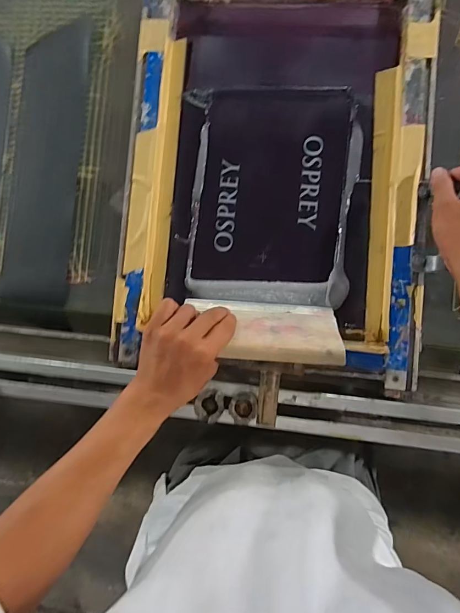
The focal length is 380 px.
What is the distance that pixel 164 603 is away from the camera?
0.980 feet

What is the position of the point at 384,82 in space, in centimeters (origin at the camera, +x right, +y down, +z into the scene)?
(21.2, -30.8, 48.8)

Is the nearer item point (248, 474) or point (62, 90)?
point (248, 474)

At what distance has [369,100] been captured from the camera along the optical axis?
0.494m

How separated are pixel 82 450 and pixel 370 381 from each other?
0.344 m

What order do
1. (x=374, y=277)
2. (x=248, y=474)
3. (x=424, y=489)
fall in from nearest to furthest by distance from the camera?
(x=248, y=474), (x=374, y=277), (x=424, y=489)

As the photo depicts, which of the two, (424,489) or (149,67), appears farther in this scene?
(424,489)

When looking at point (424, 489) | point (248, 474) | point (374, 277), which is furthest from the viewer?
point (424, 489)

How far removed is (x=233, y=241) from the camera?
52.5cm

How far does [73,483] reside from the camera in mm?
371

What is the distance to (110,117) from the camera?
53.6 cm

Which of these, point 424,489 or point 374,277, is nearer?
point 374,277

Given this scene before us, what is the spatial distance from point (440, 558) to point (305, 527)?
1263 millimetres

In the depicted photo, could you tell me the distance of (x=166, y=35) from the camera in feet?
1.617

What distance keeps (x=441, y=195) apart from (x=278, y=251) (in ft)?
0.676

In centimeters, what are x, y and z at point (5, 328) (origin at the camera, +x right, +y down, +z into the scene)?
(-33.1, 2.9, 57.3)

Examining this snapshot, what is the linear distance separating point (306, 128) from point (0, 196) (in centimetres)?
46.5

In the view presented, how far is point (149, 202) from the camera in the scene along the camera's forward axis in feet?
1.680

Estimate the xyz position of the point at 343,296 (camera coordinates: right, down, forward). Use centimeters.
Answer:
(15.1, -1.7, 50.6)

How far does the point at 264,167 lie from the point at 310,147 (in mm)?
69

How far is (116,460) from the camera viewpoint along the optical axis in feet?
1.266

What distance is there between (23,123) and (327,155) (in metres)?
0.457

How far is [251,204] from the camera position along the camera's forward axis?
520mm
